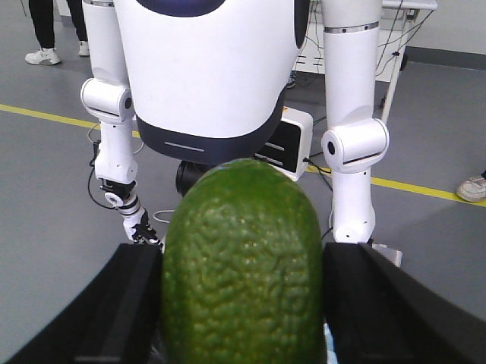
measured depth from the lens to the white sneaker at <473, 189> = 70.0 inches
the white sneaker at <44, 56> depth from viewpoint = 124.0 inches
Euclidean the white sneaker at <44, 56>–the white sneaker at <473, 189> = 127.6 inches
